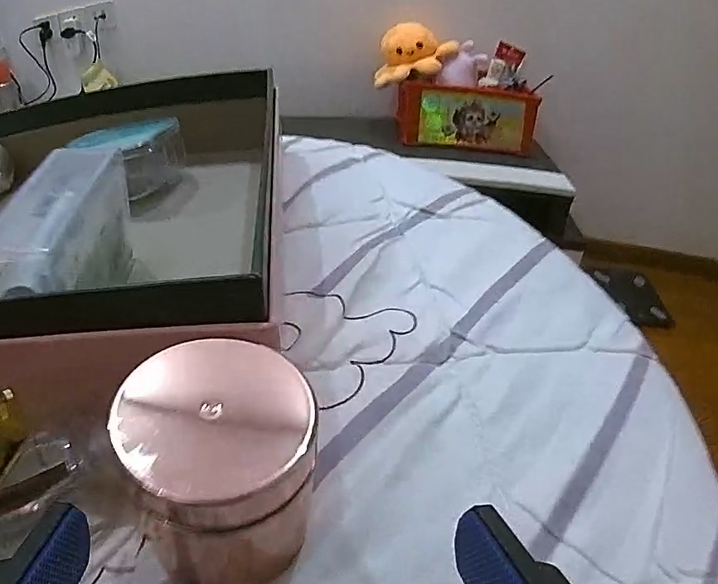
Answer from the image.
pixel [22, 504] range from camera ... 0.115 m
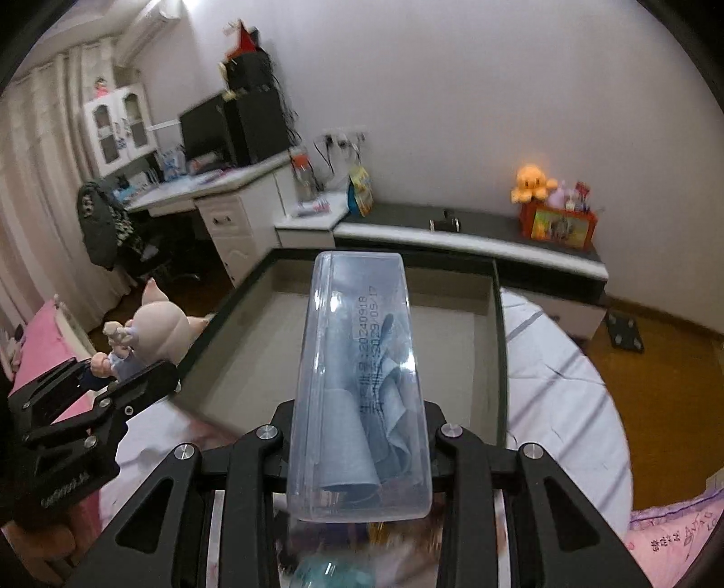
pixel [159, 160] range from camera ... 1.645 m
